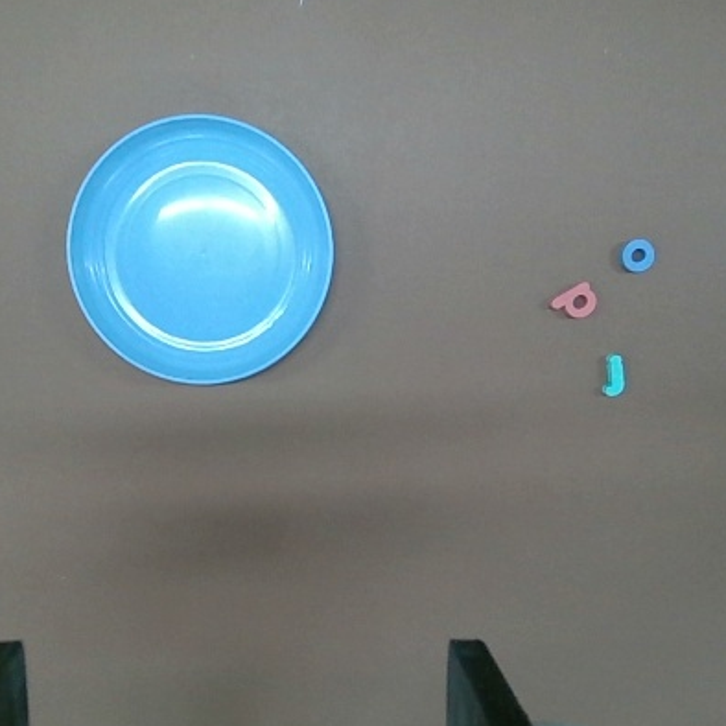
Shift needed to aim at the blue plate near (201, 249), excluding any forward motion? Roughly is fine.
54 mm to the left, 133 mm up

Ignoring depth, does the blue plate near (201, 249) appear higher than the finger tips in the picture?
yes

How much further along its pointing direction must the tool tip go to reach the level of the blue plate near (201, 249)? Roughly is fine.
399 mm

